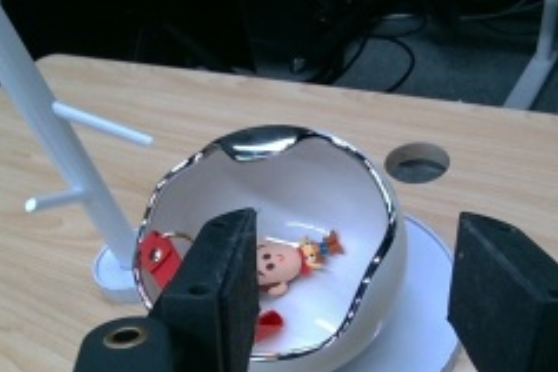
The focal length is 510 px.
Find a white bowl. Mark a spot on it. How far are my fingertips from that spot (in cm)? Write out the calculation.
Where the fingertips would meet: at (355, 265), depth ≈ 11.2 cm
White bowl: at (286, 170), depth ≈ 30.2 cm
Forward = object depth − fingertip depth = 30.2 − 11.2 = 19.0 cm
Right of the fingertips ≈ -2.6 cm
Down from the fingertips ≈ -4.4 cm
Distance = √(forward² + right² + down²) = √(19.0² + (-2.6)² + (-4.4)²) = 19.7 cm
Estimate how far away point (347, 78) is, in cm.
168.6
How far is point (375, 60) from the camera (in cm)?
172.9
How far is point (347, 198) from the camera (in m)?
0.292
